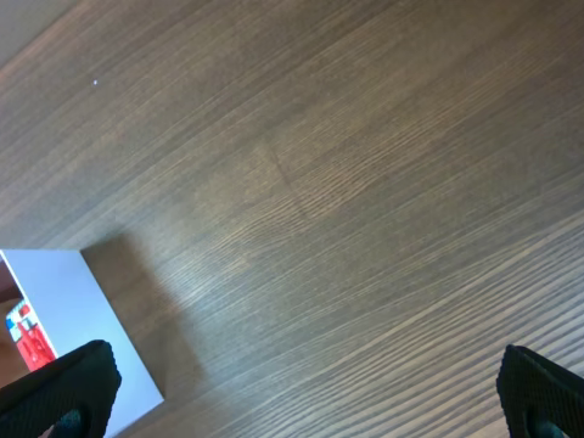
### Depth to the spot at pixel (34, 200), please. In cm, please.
47.1 centimeters

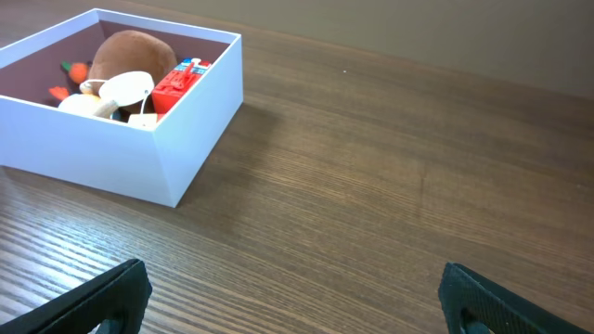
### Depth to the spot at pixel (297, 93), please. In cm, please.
44.2 centimeters

